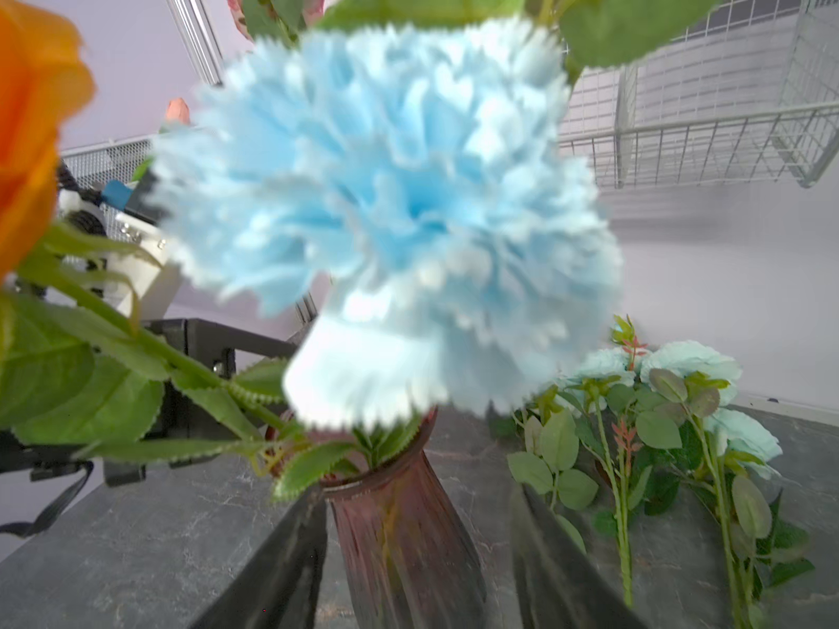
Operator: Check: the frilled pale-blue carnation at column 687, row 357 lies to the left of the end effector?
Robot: no
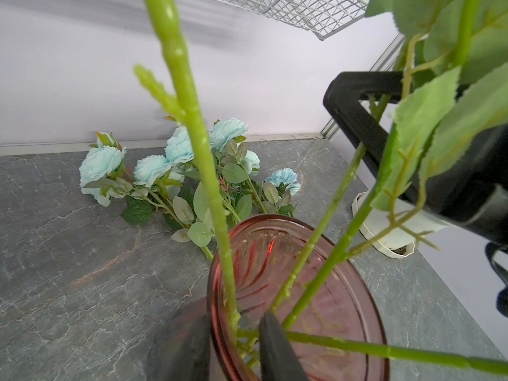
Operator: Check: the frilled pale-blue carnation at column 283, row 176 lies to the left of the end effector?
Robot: no
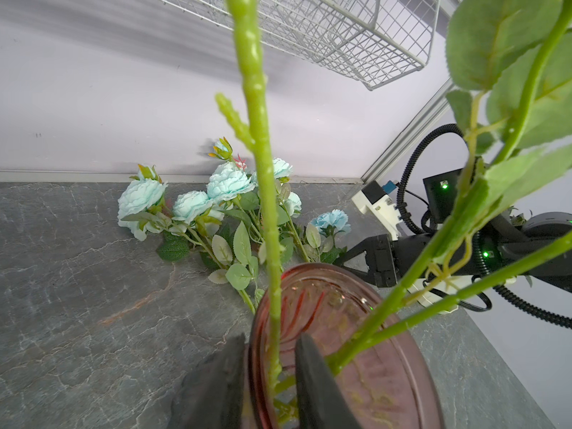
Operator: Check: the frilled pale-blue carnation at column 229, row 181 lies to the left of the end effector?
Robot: yes
